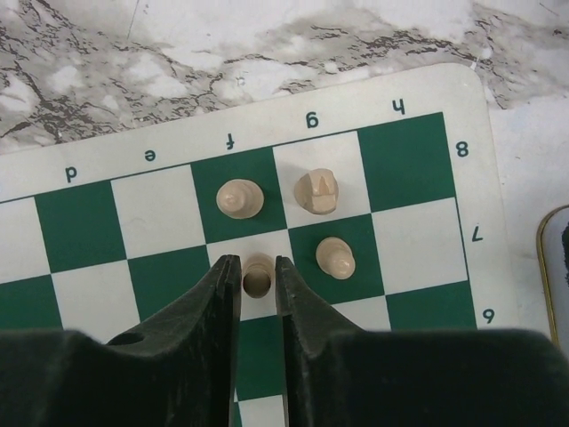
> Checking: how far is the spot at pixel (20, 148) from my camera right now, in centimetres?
17.1 centimeters
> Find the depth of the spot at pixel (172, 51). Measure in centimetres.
16.8 centimeters
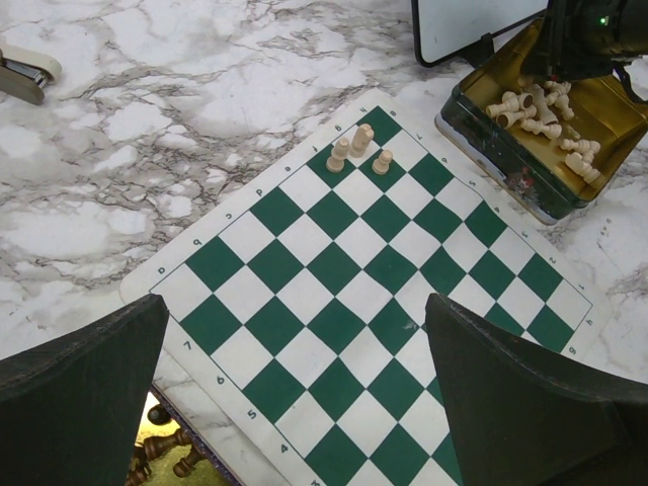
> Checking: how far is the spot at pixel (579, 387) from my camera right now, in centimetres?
7.2 centimeters
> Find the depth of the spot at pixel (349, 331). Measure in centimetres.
37.5 centimeters
